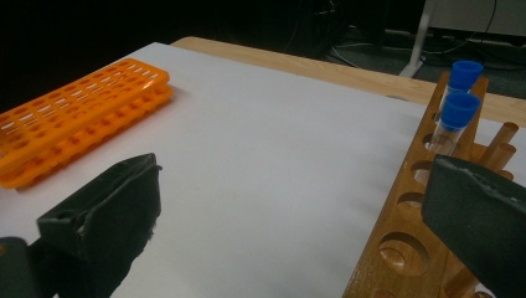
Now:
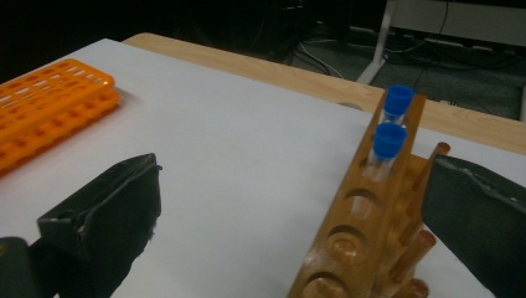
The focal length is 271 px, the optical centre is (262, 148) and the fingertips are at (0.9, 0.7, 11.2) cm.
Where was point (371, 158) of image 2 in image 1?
[436, 133]
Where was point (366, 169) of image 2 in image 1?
[431, 145]
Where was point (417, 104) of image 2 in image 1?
[481, 83]
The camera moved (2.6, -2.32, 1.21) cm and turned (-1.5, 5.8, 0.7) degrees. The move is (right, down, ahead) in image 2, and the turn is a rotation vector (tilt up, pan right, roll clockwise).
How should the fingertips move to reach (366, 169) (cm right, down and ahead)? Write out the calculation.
Same point in image 1: (431, 145)
Lens distortion: small
With the camera's turn undone = (431, 145) rotated by (1.5, -5.8, -0.7) degrees = (395, 136)
Shift in y = 136 - 169 = -33 px
Pixels from centre = 136 - 148 = -12 px
Depth = (focal length × move down - pixels from centre × move ahead) / shift = (271 × (-2.32) - (-12) × 1.21) / (-33) = (-628.72 - (-14.52)) / (-33) = -614.2 / (-33) = 18.6 cm
Right of the camera = (x - centre x) × depth / focal length = (366 - 262) × 18.6 / 271 = 7.1 cm
Down from the camera = (y - centre y) × depth / focal length = (169 - 148) × 18.6 / 271 = 1.4 cm
From the fingertips = (right, down, depth) - fingertips = (7.1, 1.4, 18.6) - (0.9, 0.7, 11.2) = (6.2, 0.7, 7.4) cm
Between the fingers? no
